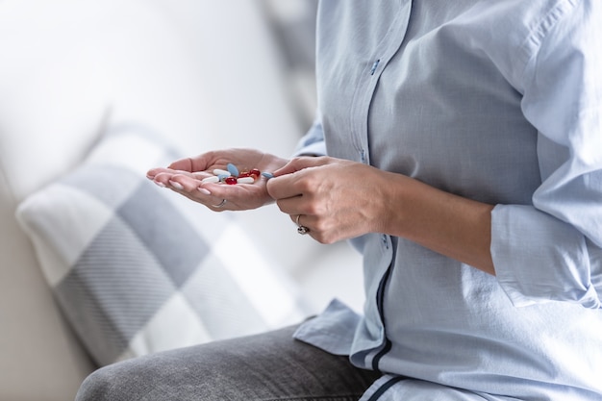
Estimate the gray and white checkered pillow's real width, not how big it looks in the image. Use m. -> 0.41 m
